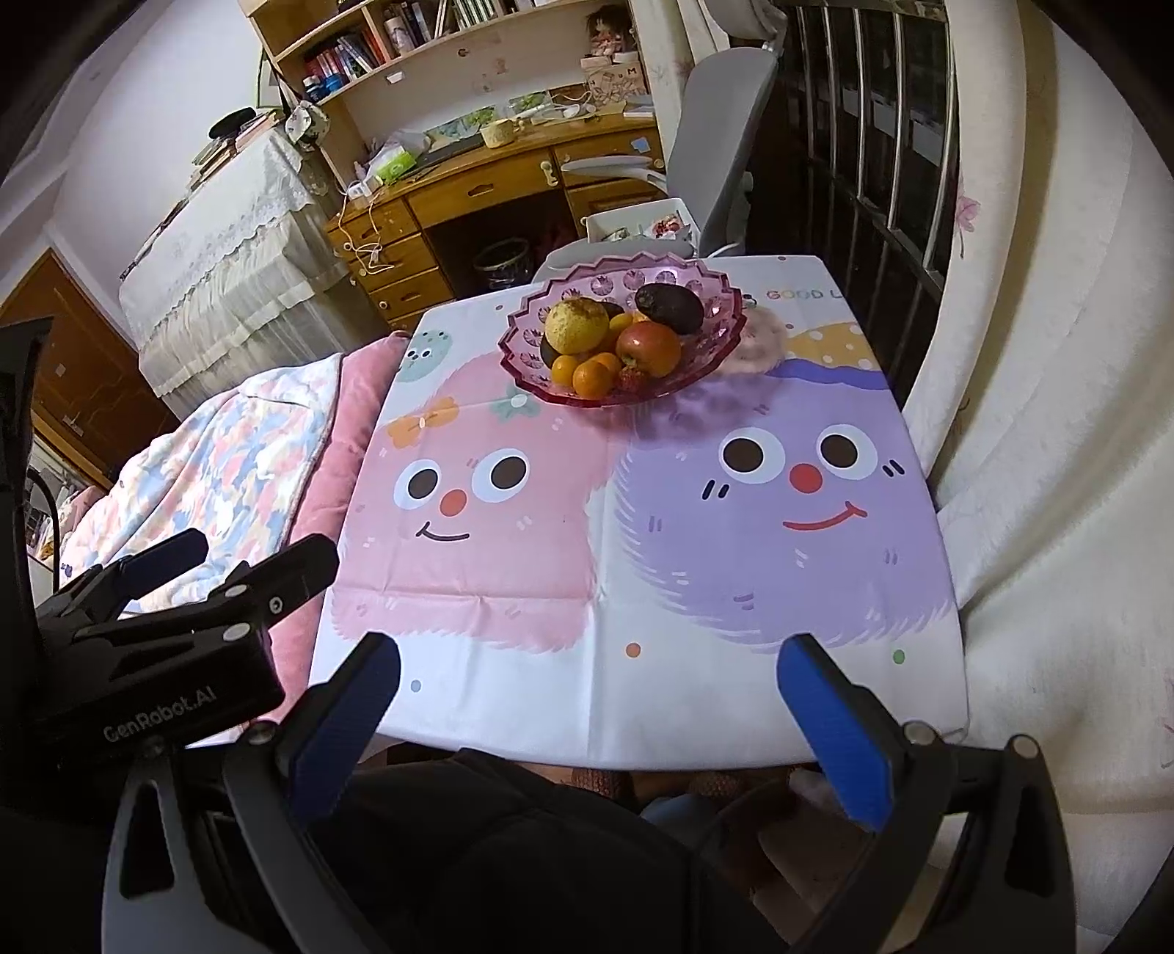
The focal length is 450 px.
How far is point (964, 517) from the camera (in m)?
0.28
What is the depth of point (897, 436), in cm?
38.5
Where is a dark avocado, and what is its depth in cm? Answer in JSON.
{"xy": [674, 306], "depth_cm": 44.6}
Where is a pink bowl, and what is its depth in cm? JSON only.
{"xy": [613, 279], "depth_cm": 53.7}
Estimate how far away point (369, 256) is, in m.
1.27
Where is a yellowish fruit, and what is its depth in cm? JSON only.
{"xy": [577, 323], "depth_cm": 43.8}
